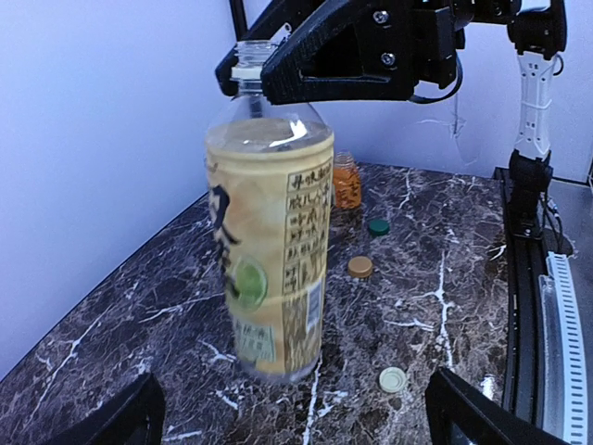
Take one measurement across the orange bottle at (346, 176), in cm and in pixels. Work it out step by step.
True size ~ 11.4 cm
Edges: (346, 152), (346, 208)
Size in pixels = 208 - 152 = 56 px
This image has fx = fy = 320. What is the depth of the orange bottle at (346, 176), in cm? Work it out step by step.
Depth = focal length * true size / size in pixels = 320 * 11.4 / 56 = 65.1 cm
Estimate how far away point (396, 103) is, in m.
0.781
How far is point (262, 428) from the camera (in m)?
0.312
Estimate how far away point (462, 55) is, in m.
0.634
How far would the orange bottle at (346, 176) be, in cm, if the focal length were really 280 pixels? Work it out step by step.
Depth = focal length * true size / size in pixels = 280 * 11.4 / 56 = 57.0 cm
